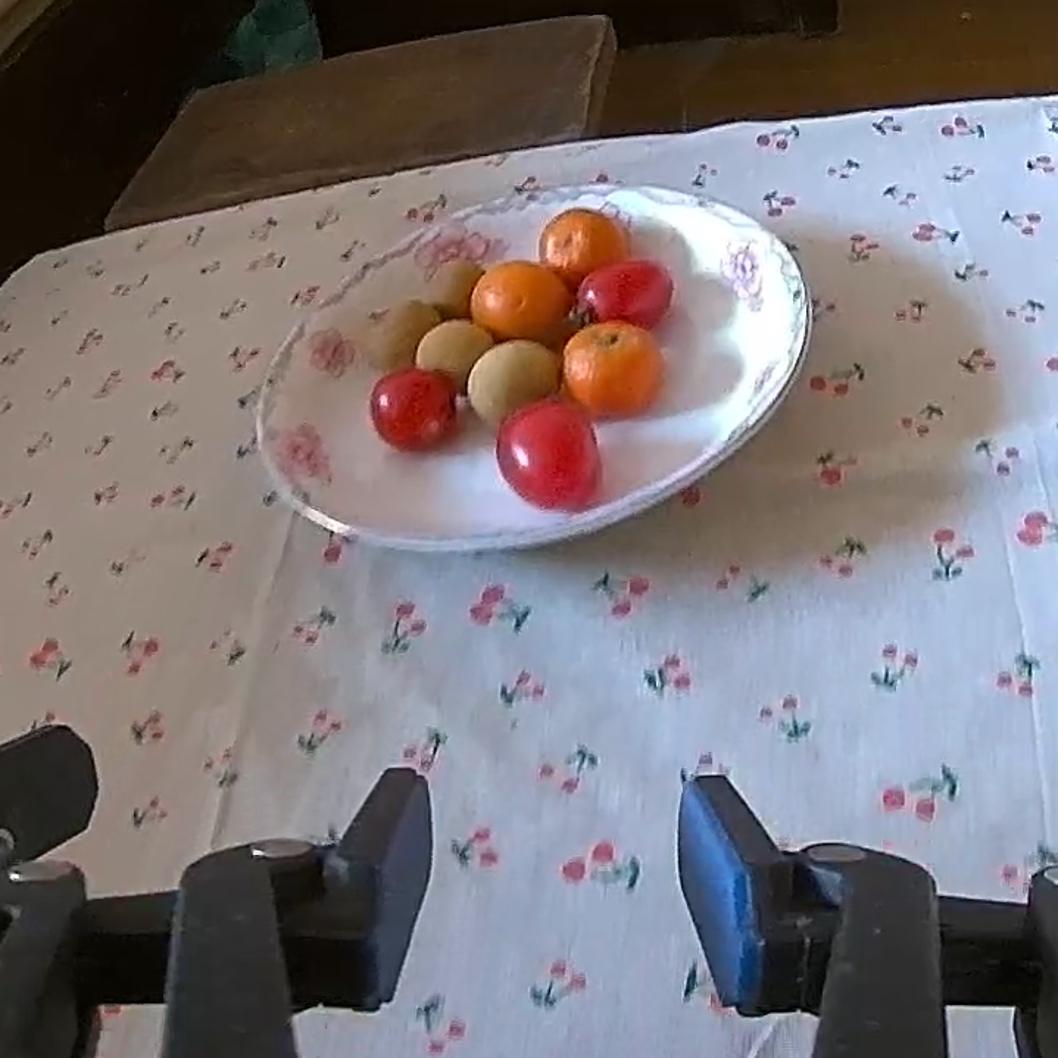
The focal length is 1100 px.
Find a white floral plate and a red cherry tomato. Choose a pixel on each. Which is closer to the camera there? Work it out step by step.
White floral plate: at (732, 334), depth ≈ 36.4 cm
Red cherry tomato: at (552, 468), depth ≈ 32.0 cm
Comparison: 32.0 < 36.4
Answer: red cherry tomato
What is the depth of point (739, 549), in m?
0.32
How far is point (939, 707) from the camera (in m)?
0.27
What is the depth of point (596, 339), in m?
0.35
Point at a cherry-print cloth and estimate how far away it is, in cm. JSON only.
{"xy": [1035, 587], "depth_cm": 28.4}
